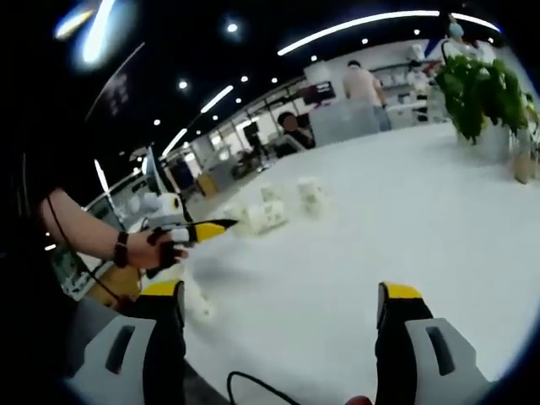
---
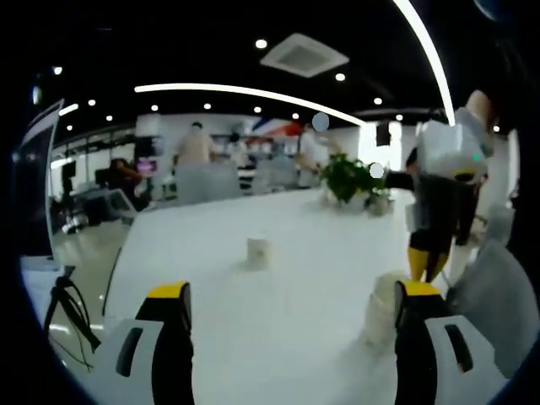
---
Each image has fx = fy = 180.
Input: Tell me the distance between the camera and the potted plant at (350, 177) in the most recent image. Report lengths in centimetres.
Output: The potted plant at (350, 177) in the most recent image appears at a camera distance of 82 cm.
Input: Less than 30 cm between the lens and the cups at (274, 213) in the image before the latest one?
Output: No
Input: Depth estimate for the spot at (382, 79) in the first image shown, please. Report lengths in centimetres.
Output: The spot at (382, 79) in the first image shown has a depth from the camera of 321 cm.
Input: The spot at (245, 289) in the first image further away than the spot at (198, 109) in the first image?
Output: No
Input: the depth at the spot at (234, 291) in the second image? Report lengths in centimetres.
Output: The spot at (234, 291) in the second image appears at a camera distance of 33 cm.
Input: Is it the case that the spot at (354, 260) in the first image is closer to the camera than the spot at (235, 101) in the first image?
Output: Yes
